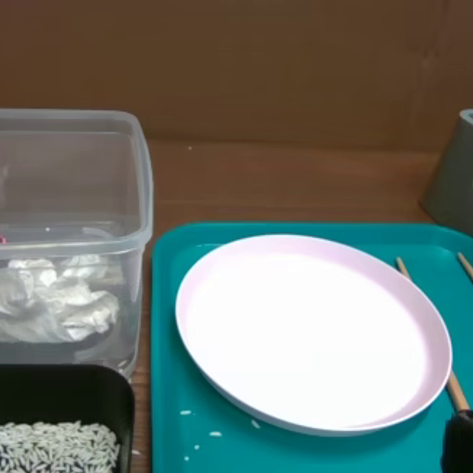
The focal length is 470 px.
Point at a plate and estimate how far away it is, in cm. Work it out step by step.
Pixel: (314, 332)
Edges: (176, 301), (449, 370)
Size in the image = √((449 − 176)² + (370 − 301)²) = 282 px
Physical size ≈ 18.2 cm
Depth = focal length × physical size / size in the image = 470 × 18.2 / 282 = 30.3 cm
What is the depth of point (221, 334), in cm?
32.2
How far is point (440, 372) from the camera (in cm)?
29.8
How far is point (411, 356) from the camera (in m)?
0.319
